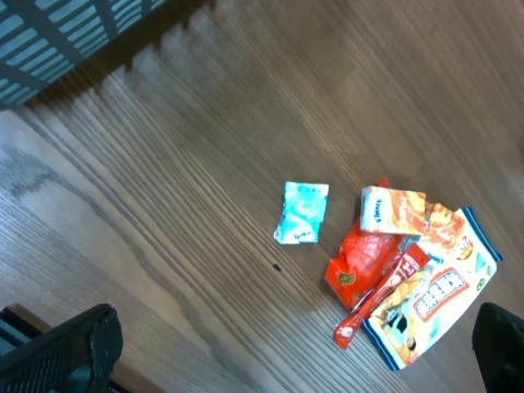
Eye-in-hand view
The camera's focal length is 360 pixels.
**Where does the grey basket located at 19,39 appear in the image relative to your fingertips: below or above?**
above

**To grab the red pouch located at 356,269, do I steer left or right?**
right

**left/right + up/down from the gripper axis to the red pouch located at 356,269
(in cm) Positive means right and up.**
[7.2, -19.4]

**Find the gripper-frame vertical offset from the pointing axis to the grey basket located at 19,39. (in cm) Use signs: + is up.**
6.5

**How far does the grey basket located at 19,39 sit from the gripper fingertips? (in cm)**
22.8

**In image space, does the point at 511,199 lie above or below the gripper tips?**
above

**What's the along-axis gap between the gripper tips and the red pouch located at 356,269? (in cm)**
27.8

